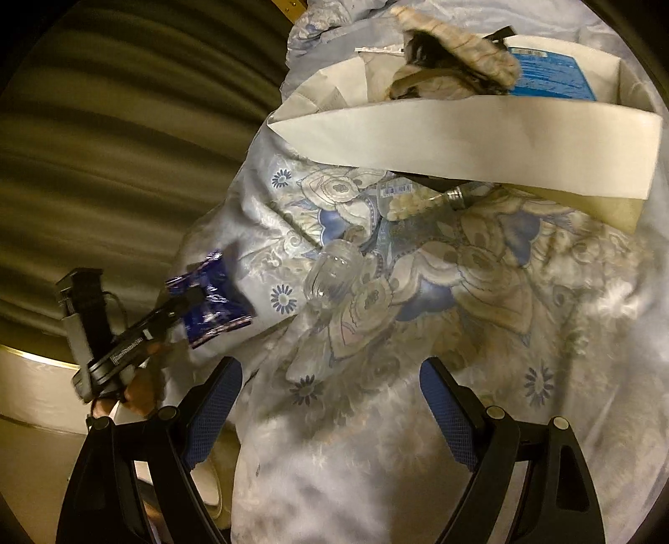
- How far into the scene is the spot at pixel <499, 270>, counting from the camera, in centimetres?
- It's roughly 13.2cm from the lens.
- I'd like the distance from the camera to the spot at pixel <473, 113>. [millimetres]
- About 87mm from the camera.
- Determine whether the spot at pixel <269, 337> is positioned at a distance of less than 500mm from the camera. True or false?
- true
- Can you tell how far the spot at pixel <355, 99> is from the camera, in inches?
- It's roughly 9.8in from the lens.
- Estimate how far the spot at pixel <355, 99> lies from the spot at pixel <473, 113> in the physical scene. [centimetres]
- Straight line: 22.0cm.
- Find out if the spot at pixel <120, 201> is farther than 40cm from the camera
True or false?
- true
